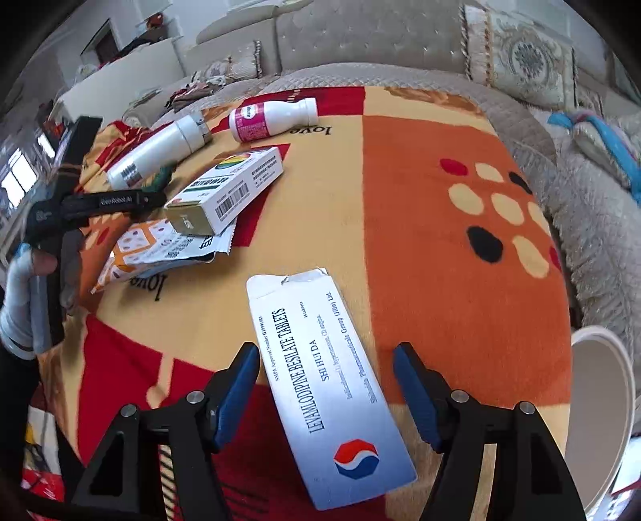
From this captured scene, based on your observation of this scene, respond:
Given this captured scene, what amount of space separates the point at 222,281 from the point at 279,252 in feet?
0.147

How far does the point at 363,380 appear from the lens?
110 millimetres

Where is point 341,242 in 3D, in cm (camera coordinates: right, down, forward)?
(1.2, -2.8, 16.4)

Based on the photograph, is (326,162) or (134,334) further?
(326,162)

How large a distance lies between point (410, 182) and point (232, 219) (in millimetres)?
147

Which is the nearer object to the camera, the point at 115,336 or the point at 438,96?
the point at 115,336

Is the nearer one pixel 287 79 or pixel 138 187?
pixel 138 187

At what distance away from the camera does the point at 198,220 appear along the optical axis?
152 millimetres

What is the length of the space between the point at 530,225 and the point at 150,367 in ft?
1.030

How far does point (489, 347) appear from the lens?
0.367 feet

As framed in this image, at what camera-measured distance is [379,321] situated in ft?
0.433

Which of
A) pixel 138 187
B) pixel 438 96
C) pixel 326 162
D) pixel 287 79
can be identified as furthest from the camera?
pixel 287 79

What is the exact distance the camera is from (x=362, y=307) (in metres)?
0.138

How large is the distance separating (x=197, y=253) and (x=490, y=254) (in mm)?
199

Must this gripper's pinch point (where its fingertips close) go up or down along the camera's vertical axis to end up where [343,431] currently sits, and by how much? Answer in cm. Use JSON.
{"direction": "down", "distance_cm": 2.9}

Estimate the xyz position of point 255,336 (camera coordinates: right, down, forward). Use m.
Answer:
(-0.039, 0.030, 0.139)

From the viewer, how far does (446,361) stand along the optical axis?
0.114 m

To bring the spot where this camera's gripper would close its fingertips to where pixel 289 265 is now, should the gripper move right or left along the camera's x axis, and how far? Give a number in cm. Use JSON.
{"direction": "left", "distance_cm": 2.3}

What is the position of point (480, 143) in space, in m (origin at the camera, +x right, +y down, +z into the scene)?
(0.189, -0.170, 0.216)

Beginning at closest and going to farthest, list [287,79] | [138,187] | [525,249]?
1. [525,249]
2. [138,187]
3. [287,79]

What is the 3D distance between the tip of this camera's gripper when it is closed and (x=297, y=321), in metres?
0.022

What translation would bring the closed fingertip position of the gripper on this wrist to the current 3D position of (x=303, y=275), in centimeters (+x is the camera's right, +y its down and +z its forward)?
(-1.3, -4.2, 1.9)

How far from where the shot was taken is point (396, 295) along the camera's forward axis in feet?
0.453

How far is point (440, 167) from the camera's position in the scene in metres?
0.195

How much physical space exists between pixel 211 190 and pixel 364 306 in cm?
13.3

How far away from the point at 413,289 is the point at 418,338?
3.1cm

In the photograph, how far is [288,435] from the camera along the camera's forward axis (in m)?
0.100
